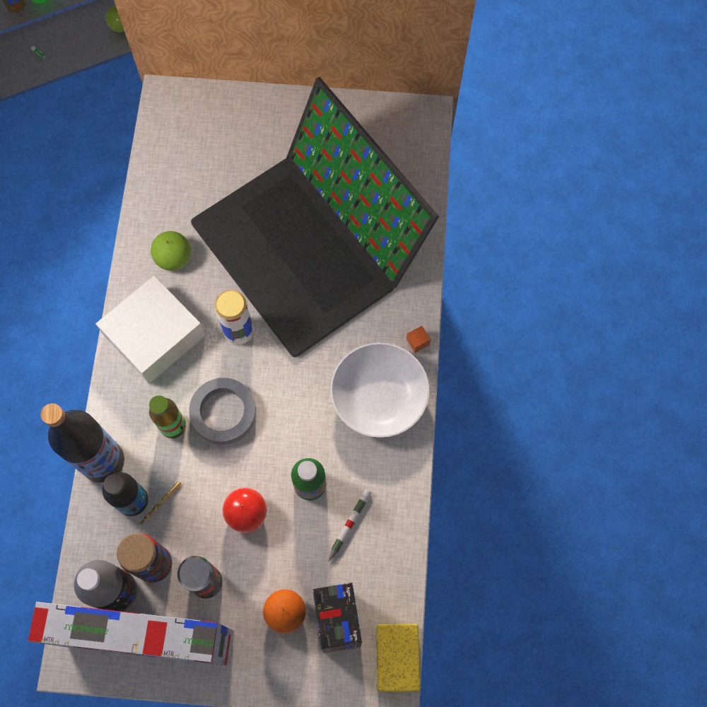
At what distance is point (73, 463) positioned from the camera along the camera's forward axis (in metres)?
1.526

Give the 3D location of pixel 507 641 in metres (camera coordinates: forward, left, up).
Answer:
(2.403, -0.378, -0.705)

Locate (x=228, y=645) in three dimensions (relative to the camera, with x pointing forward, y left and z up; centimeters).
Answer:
(153.0, 19.5, -45.4)

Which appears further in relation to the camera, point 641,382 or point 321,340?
point 641,382

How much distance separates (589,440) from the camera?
256.7cm

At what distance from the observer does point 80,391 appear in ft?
8.550

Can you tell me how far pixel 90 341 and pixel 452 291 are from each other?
99.3 centimetres

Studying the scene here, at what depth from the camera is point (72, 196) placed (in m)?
2.792

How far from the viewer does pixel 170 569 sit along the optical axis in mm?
1605

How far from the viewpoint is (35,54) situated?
9.622 ft

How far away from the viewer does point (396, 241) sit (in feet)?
5.600

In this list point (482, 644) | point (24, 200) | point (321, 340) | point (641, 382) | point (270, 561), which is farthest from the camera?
point (24, 200)

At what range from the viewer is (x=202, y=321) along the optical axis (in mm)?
1759

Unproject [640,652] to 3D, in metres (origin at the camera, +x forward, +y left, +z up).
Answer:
(2.395, -0.699, -0.728)

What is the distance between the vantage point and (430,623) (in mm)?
2416

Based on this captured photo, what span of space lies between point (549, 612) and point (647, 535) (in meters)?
0.321

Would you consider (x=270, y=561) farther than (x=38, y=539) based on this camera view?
No

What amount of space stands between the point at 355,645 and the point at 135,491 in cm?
42.2

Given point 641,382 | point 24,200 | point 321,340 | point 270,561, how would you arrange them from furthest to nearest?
point 24,200 → point 641,382 → point 321,340 → point 270,561

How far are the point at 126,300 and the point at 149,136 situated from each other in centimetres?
36.8

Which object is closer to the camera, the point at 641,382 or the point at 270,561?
the point at 270,561

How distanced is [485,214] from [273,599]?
1539 mm

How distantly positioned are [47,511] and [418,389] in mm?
1250
